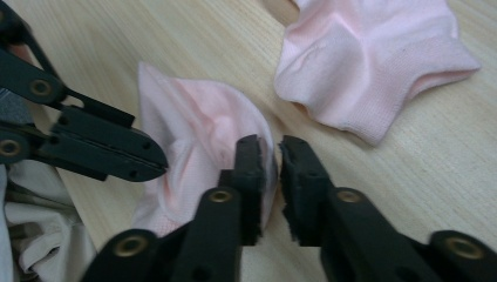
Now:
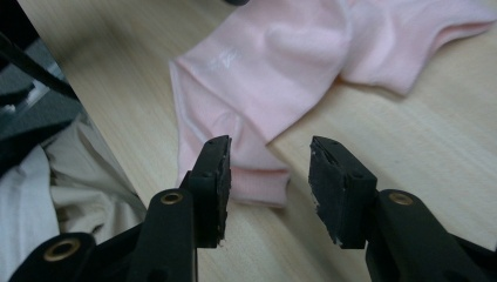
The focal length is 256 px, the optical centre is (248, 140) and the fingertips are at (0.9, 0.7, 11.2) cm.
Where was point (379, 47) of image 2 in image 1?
[352, 88]
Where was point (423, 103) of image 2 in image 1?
[395, 154]
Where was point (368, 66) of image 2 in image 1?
[339, 109]
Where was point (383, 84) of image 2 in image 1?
[353, 130]
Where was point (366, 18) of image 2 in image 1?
[341, 53]
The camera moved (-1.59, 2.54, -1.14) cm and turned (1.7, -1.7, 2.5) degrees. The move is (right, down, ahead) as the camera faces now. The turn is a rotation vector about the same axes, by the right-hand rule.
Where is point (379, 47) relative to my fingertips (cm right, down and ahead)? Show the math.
Same point in image 1: (352, 88)
Lens distortion: small
Corrected for the turn = (352, 88) rotated by (-1.7, 1.7, -2.5) degrees = (358, 91)
Shift in y = 91 − 47 = 44 px
Pixels from centre = 91 − 140 = -49 px
Depth = (focal length × move down − pixels from centre × move ahead) ÷ shift = (256 × 2.54 − (-49) × (-1.14)) ÷ 44 = (650.24 − 55.86) ÷ 44 = 594.38 ÷ 44 = 13.5 cm
Right of the camera = (x − centre x) × depth ÷ focal length = (379 − 248) × 13.5 ÷ 256 = 6.9 cm
Down from the camera = (y − centre y) × depth ÷ focal length = (47 − 140) × 13.5 ÷ 256 = -4.9 cm
From the fingertips = (right, down, depth) − fingertips = (6.9, -4.9, 13.5) − (0.9, 0.7, 11.2) = (6.0, -5.6, 2.3) cm
Between the fingers? no
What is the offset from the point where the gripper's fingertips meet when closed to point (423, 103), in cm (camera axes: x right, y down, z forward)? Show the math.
Same point in image 1: (395, 154)
Lens distortion: small
Corrected for the turn = (395, 154) rotated by (-1.7, 1.7, -2.5) degrees = (406, 155)
Shift in y = 155 − 103 = 52 px
Pixels from centre = 155 − 140 = 15 px
Depth = (focal length × move down − pixels from centre × move ahead) ÷ shift = (256 × 2.54 − 15 × (-1.14)) ÷ 52 = (650.24 − (-17.1)) ÷ 52 = 667.34 ÷ 52 = 12.8 cm
Right of the camera ≈ 8.9 cm
Down from the camera ≈ -1.9 cm
From the fingertips = (right, down, depth) − fingertips = (8.9, -1.9, 12.8) − (0.9, 0.7, 11.2) = (8.0, -2.6, 1.6) cm
Between the fingers? no
